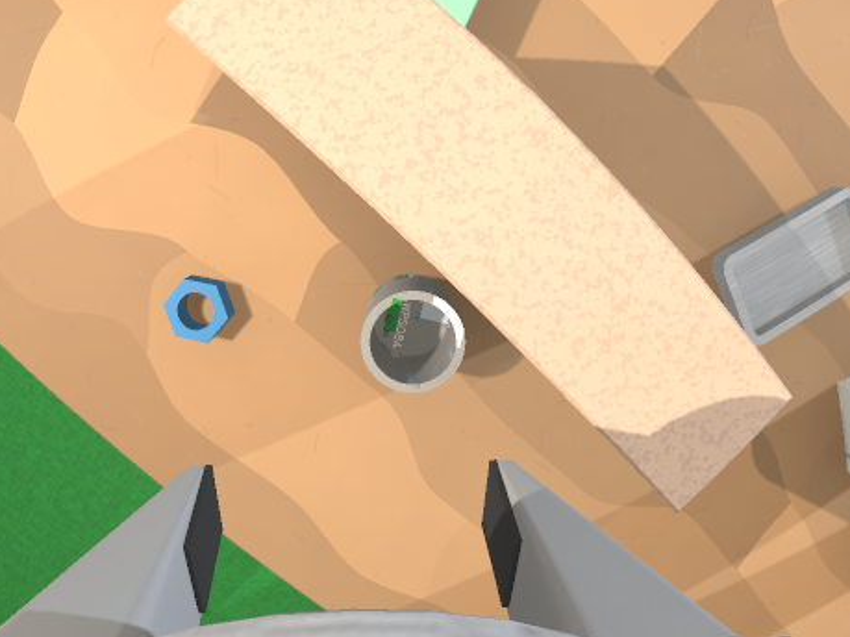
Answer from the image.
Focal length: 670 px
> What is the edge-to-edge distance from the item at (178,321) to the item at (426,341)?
5.8 centimetres
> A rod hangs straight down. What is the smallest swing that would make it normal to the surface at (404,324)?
0 degrees
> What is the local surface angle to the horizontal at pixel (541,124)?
1 degree
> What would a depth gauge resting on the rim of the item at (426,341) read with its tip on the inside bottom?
4.2 centimetres
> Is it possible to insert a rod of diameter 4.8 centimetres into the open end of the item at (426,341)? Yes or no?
no
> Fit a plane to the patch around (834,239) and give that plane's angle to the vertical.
90 degrees
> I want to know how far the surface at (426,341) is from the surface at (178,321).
10.7 centimetres
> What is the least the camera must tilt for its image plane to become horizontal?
11 degrees
